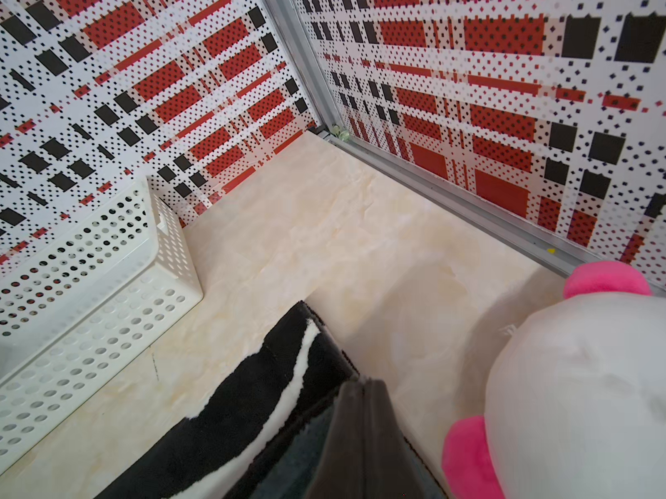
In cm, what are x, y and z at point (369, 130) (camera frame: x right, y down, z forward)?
(6.7, -19.9, 49.5)

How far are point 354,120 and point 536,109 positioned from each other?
353 mm

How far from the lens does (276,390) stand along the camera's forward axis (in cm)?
24.7

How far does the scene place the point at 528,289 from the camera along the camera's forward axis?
214 millimetres

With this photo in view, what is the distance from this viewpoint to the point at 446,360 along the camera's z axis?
0.21 m

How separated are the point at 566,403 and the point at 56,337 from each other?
0.42 metres

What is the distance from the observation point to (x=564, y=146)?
214mm

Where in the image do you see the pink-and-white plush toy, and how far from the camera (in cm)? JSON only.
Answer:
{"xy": [607, 389], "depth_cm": 10.3}

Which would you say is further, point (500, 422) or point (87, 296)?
point (87, 296)

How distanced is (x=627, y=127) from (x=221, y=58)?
20.12 inches

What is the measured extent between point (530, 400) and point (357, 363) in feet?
0.46

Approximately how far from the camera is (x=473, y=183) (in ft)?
1.13

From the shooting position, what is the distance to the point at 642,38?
0.453 feet

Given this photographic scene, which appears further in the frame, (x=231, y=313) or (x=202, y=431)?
(x=231, y=313)

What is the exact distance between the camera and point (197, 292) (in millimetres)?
368

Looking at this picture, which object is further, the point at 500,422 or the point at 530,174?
the point at 530,174

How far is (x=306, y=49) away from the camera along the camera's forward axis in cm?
47.2

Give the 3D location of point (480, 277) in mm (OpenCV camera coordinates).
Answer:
(131, 23, 236)
